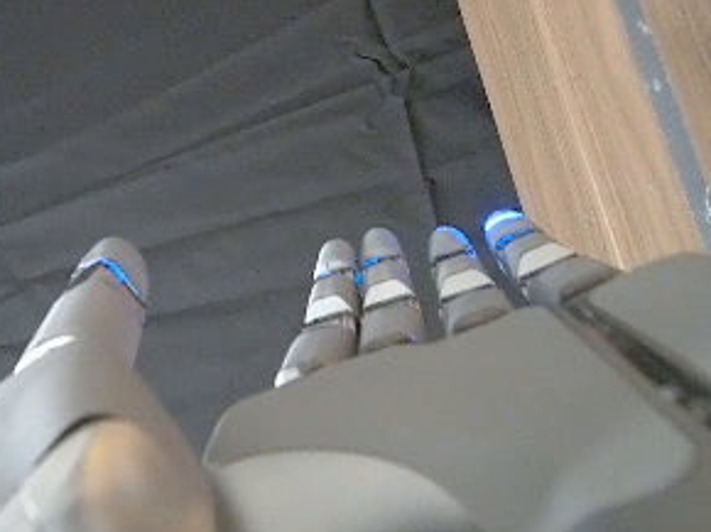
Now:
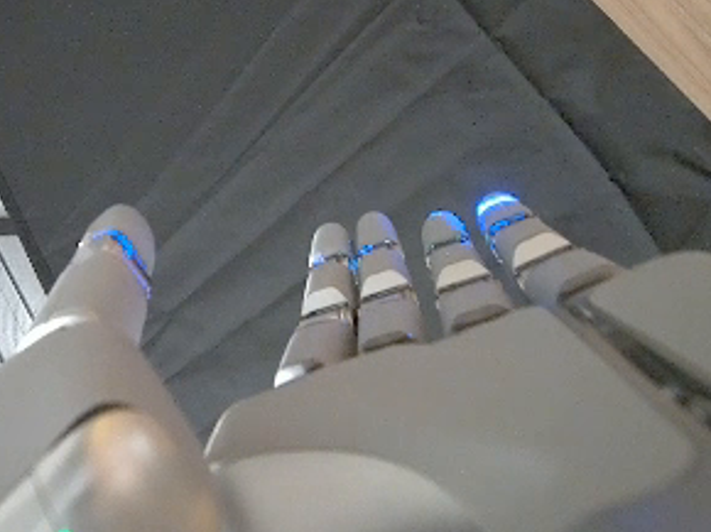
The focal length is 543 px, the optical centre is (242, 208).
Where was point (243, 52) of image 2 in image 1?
[194, 61]
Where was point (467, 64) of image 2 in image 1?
[392, 188]
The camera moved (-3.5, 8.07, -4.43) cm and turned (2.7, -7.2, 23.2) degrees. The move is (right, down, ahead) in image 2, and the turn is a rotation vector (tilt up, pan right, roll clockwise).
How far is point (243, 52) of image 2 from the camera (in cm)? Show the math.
Match in image 1: (194, 61)
Lens distortion: small, but non-square pixels can throw off triangulation
Depth by eye ≈ 78.3 cm
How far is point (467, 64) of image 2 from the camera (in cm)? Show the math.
Match in image 1: (392, 188)
Lens distortion: small, but non-square pixels can throw off triangulation
Depth by eye ≈ 63.7 cm
